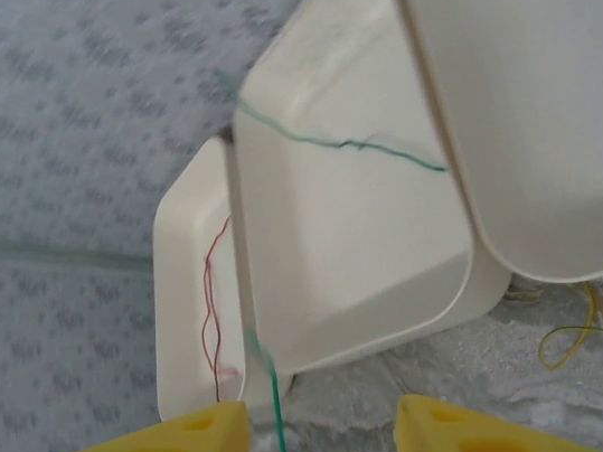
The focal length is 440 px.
Looking at the gripper, is the white tray seen at (550, 73) off to its left or its right?
[A] right
[B] left
A
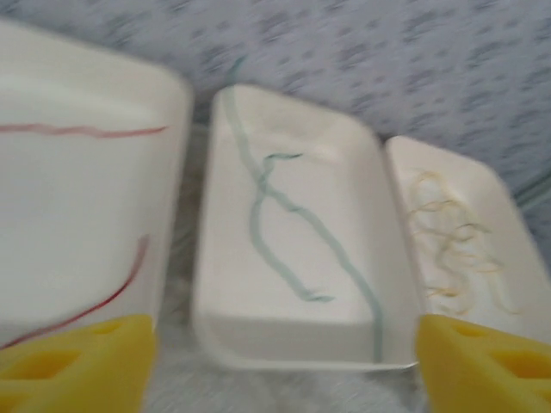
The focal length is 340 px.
Looking at the gripper, is the white tray seen at (89, 191) off to its left or its right?
[A] right
[B] left
B
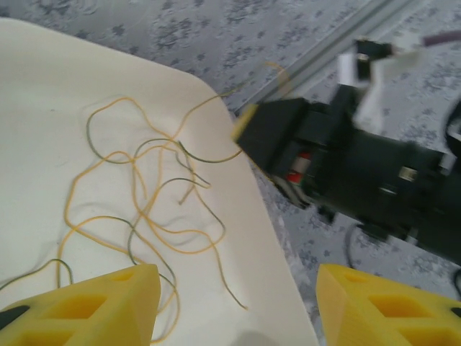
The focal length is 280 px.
Looking at the gripper, is the white tray seen at (58, 76) off to its left or its right?
[A] left
[B] right
A
